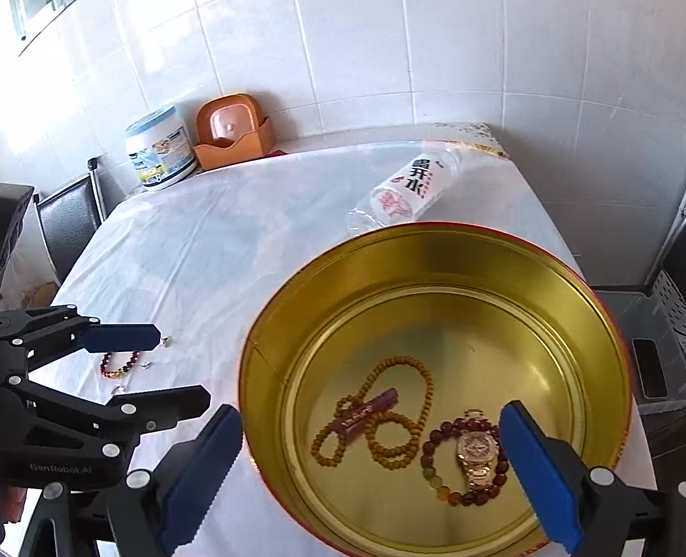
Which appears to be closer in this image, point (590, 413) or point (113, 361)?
point (590, 413)

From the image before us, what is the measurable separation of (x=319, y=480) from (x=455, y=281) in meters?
0.222

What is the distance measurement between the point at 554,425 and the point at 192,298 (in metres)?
0.418

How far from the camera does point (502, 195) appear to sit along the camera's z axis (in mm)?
446

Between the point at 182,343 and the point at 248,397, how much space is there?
0.609ft

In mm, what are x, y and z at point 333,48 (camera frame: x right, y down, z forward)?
(-29, -459, 573)

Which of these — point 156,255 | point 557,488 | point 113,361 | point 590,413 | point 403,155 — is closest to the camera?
point 557,488

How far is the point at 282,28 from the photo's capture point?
54.3cm

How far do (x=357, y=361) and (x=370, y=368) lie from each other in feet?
0.045

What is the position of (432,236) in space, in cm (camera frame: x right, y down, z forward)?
(7.8, -3.8, 29.4)

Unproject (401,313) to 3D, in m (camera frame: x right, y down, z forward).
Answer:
(0.057, 0.034, 0.327)

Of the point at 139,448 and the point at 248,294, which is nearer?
the point at 139,448

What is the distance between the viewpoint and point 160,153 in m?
0.604

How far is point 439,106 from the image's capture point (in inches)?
25.45

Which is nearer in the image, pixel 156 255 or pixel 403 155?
pixel 156 255

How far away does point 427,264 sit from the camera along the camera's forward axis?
1.052ft

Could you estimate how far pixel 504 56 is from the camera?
1.768 ft

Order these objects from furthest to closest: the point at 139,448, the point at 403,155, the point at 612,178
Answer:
1. the point at 612,178
2. the point at 403,155
3. the point at 139,448

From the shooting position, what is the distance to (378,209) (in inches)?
15.12

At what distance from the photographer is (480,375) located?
26.5cm

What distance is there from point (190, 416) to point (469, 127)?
0.705m

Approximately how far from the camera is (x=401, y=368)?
288 mm

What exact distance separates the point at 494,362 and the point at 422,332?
72mm
